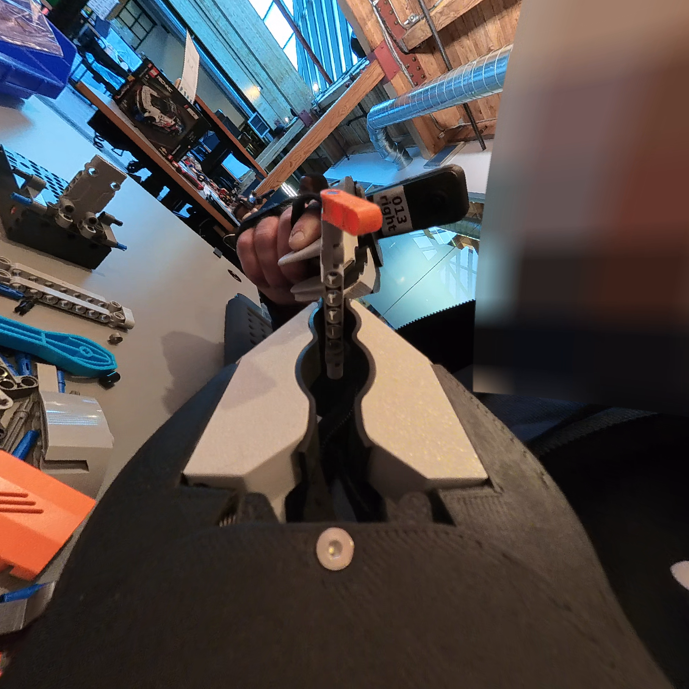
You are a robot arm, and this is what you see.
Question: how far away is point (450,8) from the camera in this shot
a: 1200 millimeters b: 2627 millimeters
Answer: b: 2627 millimeters

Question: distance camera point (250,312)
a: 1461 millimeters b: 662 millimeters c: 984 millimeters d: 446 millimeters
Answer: d: 446 millimeters

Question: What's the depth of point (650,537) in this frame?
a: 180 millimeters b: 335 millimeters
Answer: a: 180 millimeters

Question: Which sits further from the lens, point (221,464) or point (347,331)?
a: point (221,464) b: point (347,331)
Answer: b: point (347,331)

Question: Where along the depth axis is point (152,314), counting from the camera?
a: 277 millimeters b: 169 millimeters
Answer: a: 277 millimeters

